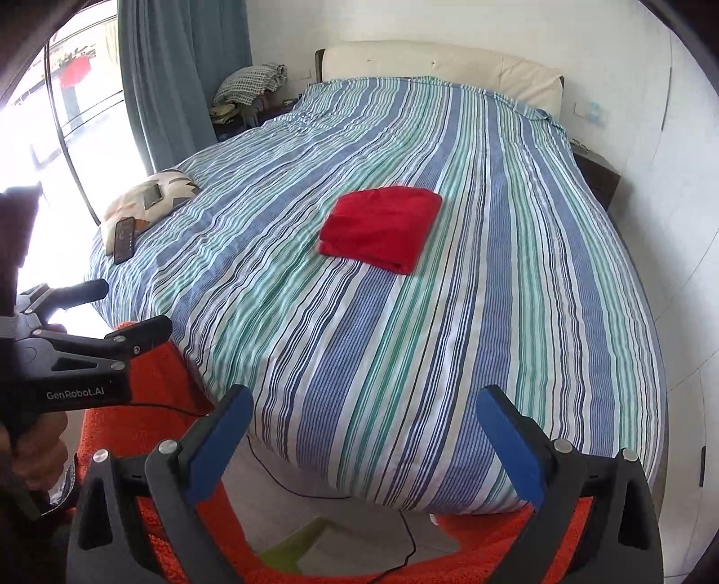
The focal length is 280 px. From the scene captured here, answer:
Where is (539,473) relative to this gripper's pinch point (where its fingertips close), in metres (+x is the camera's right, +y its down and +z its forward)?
(0.054, 0.015, -0.067)

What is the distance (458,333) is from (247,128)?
236.6cm

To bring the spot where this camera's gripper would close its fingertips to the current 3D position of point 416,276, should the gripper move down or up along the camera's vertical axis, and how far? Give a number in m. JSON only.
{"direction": "up", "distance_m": 0.092}

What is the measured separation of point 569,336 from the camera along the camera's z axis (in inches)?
14.11

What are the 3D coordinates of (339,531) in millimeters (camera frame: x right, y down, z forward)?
(-63, 582, 554)

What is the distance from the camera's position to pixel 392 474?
308 millimetres

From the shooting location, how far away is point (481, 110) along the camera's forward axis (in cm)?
107.3

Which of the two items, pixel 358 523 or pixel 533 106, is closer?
pixel 358 523

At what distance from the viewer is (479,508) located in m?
0.279

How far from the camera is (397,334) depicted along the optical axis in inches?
15.11

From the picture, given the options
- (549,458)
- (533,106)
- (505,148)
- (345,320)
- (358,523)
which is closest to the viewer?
(549,458)

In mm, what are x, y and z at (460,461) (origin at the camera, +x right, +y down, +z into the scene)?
(118, 185, 287)

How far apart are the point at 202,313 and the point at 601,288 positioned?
2.511 feet

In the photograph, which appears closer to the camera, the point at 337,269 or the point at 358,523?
the point at 337,269

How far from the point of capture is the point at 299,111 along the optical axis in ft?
4.674

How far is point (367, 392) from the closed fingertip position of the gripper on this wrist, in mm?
219

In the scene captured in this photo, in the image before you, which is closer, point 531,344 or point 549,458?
point 549,458

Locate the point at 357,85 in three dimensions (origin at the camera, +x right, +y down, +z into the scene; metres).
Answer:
(-0.037, -1.412, 1.317)

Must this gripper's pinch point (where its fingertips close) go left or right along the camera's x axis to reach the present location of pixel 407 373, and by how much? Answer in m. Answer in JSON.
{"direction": "right", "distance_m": 0.055}

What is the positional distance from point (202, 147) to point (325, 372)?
208.1cm

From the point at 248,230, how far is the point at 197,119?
1.721m

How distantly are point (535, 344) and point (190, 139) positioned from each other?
222.4 cm

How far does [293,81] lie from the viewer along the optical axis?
1669mm

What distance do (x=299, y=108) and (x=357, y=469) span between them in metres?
1.987

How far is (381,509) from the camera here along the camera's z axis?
1.935 ft

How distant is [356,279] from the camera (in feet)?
1.489

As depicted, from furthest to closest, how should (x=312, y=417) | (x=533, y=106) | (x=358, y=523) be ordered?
(x=533, y=106), (x=358, y=523), (x=312, y=417)
